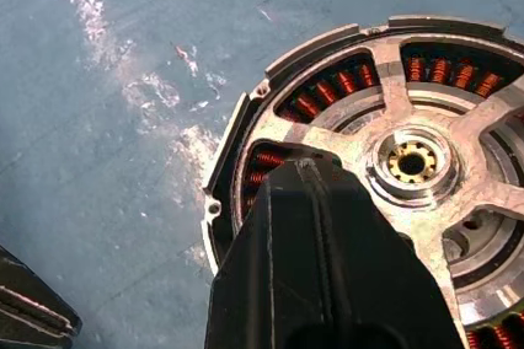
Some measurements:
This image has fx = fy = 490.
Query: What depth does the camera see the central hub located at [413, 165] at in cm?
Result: 11.4 centimeters
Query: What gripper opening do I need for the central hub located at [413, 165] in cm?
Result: 1.9 centimeters
